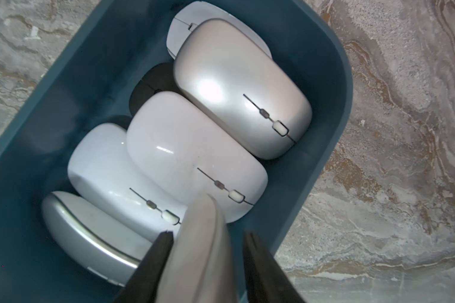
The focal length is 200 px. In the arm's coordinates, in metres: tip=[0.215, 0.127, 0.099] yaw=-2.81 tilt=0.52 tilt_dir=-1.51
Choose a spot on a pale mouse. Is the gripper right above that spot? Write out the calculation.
Pale mouse: at (201, 261)
Going straight down, the gripper lands at: (211, 241)
Error right in the picture ≈ -0.007 m
Error up in the picture ≈ 0.001 m
Picture right, in the arm's axes = (cos(yaw), sin(yaw)) = (cos(-2.81), sin(-2.81)) = (-0.946, -0.326)
Picture up, in the arm's axes = (-sin(yaw), cos(yaw)) = (0.326, -0.946)
Move = error right × picture right + error up × picture up = -0.007 × (-0.946, -0.326) + 0.001 × (0.326, -0.946) = (0.007, 0.001) m
New position = tip + move = (0.215, 0.127) + (0.007, 0.001) = (0.222, 0.128) m
Length of the move = √(0.007² + 0.001²) = 0.007 m
Lined up (within 0.02 m)? 0.007 < 0.02, so yes
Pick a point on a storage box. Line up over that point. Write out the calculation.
Storage box: at (335, 81)
Going straight down, the gripper lands at: (211, 241)
Error right in the picture ≈ 0.096 m
Error up in the picture ≈ 0.084 m
Picture right, in the arm's axes = (cos(yaw), sin(yaw)) = (cos(-2.81), sin(-2.81)) = (-0.946, -0.326)
Picture up, in the arm's axes = (-sin(yaw), cos(yaw)) = (0.326, -0.946)
Move = error right × picture right + error up × picture up = 0.096 × (-0.946, -0.326) + 0.084 × (0.326, -0.946) = (-0.063, -0.111) m
New position = tip + move = (0.215, 0.127) + (-0.063, -0.111) = (0.152, 0.016) m
Length of the move = √((-0.063)² + (-0.111)²) = 0.128 m
Already lined up (within 0.02 m)? 0.128 ≥ 0.02, so no
